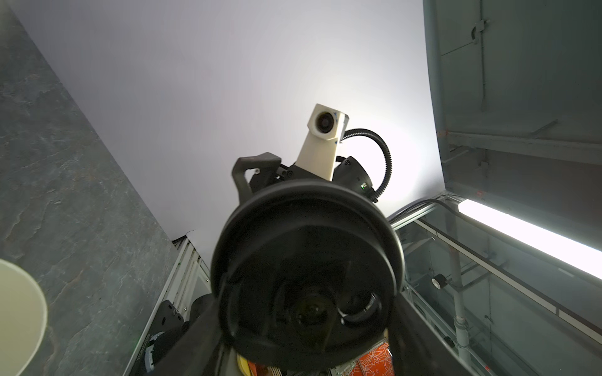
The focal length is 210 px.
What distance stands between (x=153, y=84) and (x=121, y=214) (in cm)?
29.5

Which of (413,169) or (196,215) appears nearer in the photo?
(196,215)

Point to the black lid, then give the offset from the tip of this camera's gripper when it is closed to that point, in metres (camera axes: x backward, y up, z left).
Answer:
(306,276), offset (0.014, 0.019, -0.002)

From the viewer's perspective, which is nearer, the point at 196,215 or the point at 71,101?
the point at 71,101

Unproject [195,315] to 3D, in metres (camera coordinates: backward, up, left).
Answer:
(-0.080, -0.047, 0.042)

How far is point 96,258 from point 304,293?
0.43m

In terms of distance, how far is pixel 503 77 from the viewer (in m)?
2.16

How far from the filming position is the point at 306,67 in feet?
1.94

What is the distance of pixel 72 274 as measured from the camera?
30.0 cm

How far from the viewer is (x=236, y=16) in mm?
516

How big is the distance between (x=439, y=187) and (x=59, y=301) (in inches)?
41.91

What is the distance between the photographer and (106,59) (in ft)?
1.55

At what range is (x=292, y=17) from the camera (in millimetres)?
546

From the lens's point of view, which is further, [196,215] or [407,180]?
[407,180]

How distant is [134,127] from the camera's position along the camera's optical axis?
523 millimetres

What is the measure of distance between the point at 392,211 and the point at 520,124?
2.34 m

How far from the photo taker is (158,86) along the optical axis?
51.5cm

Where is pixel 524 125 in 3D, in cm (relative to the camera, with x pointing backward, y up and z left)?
(-209.8, 55.2, -218.1)
